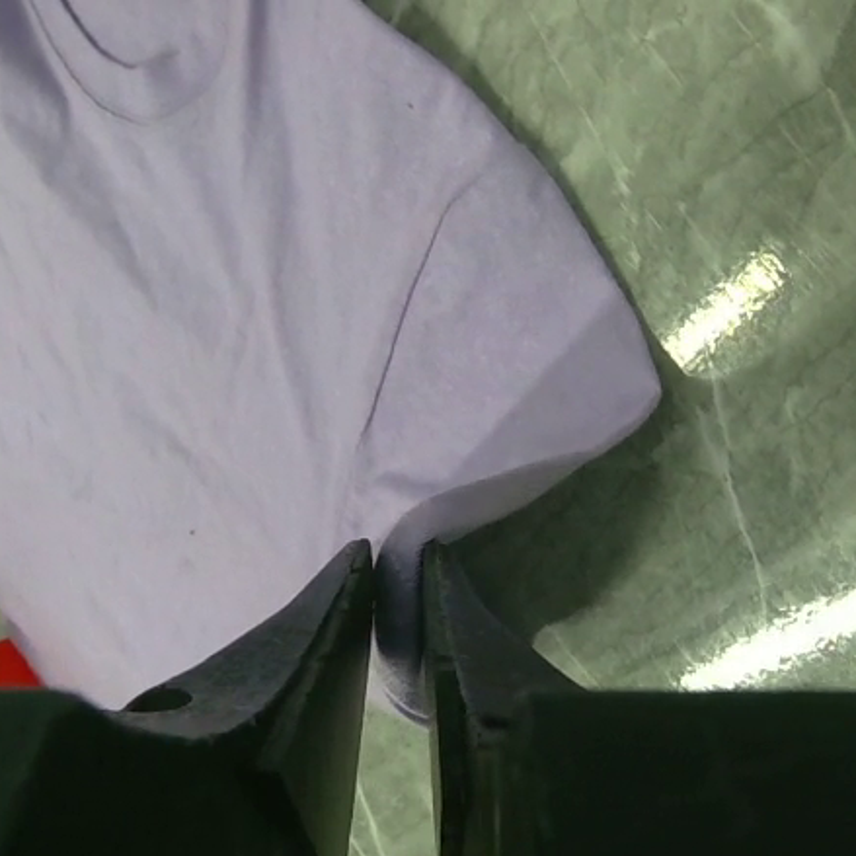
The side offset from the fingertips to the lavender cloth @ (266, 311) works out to 5.8 centimetres to the left.
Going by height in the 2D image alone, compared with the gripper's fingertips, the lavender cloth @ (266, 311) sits higher.
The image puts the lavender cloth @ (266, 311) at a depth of 30.2 centimetres.
